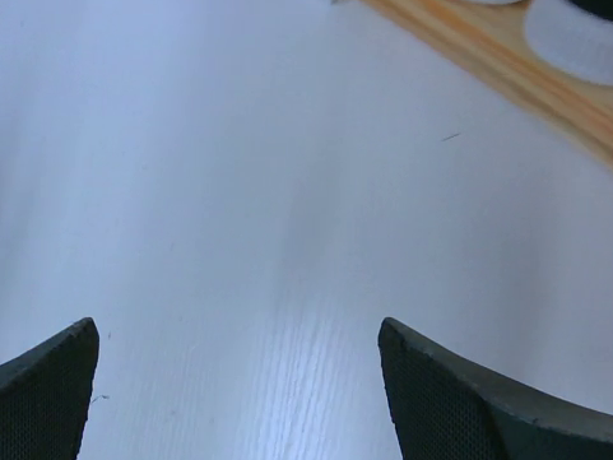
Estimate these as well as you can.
Is the sneaker located at (589, 19) to the left or right of the gripper in the image?
(A) right
(B) left
A
in the photo, which way should the gripper shift sideways to get in line with the white sole located at (599, 51)?
(A) left
(B) right
B
